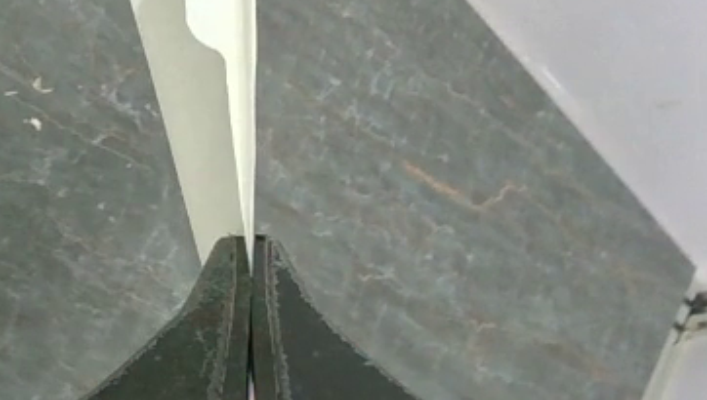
| line length the surface at (596, 186) to the surface at (456, 330) | 21.2 centimetres |
| nearest pick (the surface at (65, 100), the surface at (362, 252)) | the surface at (65, 100) |
| the surface at (362, 252) distance from the surface at (65, 100) | 23.3 centimetres |
| the surface at (510, 377) camera distance | 66.4 centimetres |
| farther from camera (the surface at (596, 186) vs the surface at (47, 176)) | the surface at (596, 186) |
| the surface at (456, 330) distance from viewpoint | 64.3 centimetres |
| range the surface at (588, 108) to the surface at (510, 377) | 24.6 centimetres |
